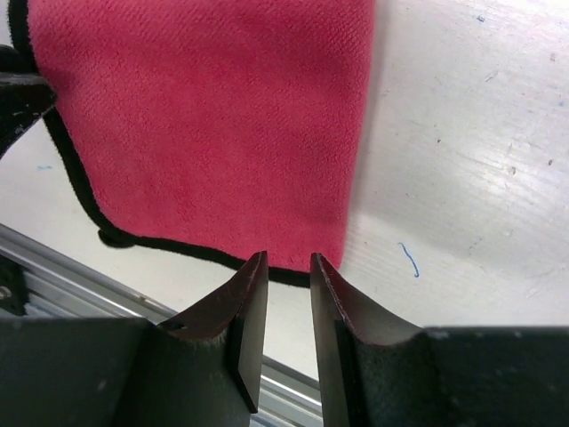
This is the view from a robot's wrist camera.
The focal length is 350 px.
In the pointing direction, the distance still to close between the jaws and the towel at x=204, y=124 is 6.3 cm.
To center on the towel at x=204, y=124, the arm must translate left.
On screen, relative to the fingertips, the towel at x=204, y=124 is higher.
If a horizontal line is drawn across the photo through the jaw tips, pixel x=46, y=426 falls below it.
